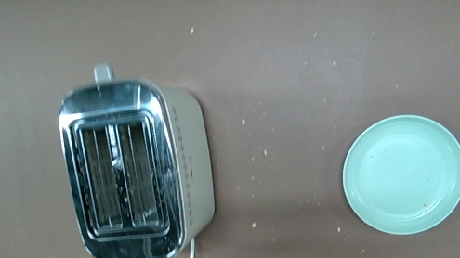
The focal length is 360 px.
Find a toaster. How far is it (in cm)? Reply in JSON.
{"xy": [133, 137], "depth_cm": 50.7}
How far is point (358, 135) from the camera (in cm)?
61.2
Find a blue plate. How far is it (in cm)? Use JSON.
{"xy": [404, 168], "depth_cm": 60.5}
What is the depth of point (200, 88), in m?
0.629
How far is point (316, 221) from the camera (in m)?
0.641
